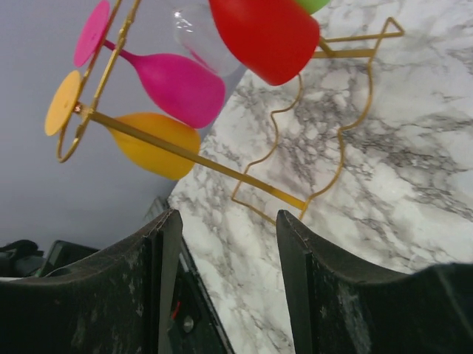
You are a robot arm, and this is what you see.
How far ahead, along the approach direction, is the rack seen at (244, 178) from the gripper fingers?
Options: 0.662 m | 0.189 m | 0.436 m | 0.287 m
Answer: 0.189 m
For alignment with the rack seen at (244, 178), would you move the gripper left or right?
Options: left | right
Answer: right
